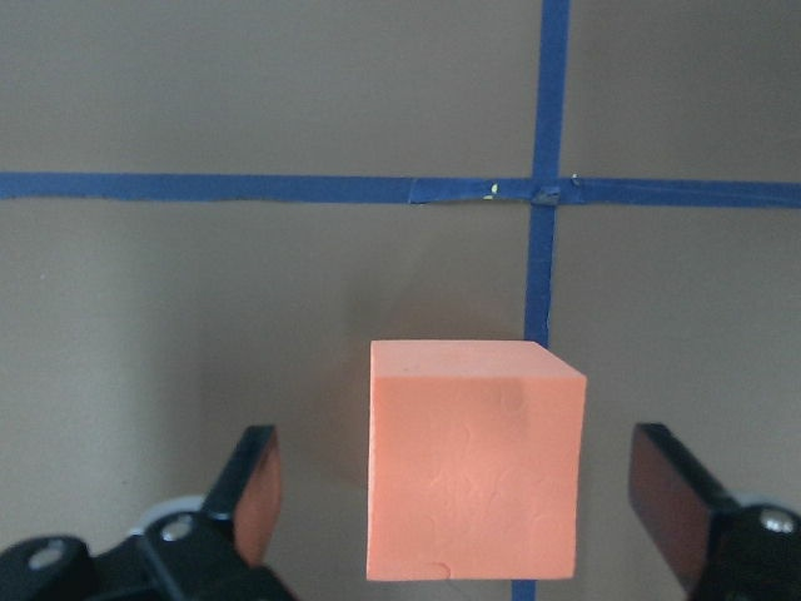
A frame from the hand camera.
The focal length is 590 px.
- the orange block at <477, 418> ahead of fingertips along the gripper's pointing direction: 0.007 metres.
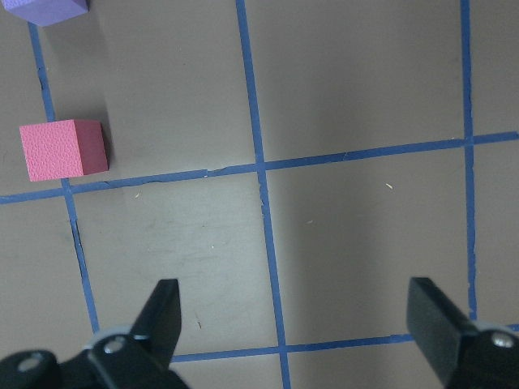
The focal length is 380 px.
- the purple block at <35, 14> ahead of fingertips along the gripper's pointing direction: 0.267 metres.
